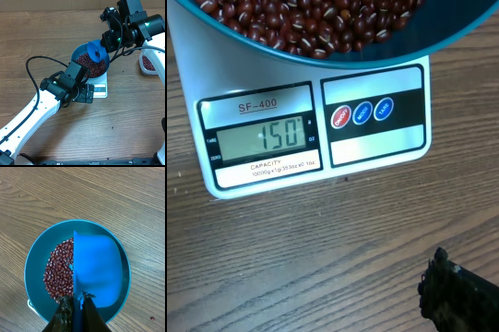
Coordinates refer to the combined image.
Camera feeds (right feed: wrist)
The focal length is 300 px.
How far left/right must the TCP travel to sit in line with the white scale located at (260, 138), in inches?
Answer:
0.7 in to the left
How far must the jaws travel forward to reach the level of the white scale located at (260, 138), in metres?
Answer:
0.101 m
